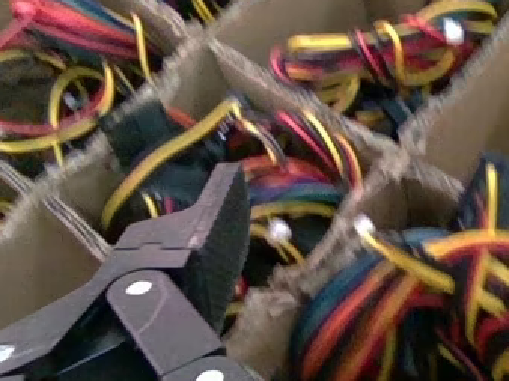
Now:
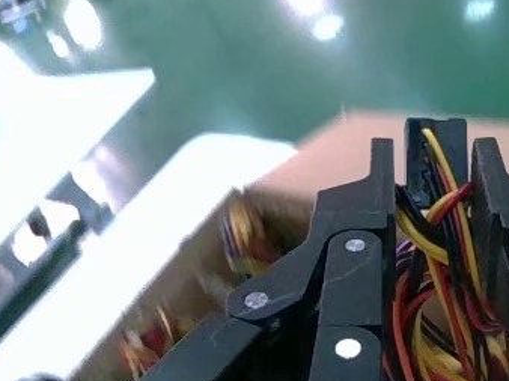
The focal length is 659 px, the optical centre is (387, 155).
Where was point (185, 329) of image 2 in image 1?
out of view
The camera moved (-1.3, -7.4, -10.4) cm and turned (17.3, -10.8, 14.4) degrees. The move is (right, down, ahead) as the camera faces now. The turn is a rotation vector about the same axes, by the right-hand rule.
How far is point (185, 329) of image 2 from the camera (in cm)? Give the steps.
Match in image 1: out of view, so can't triangulate
Estimated depth ≈ 44.2 cm
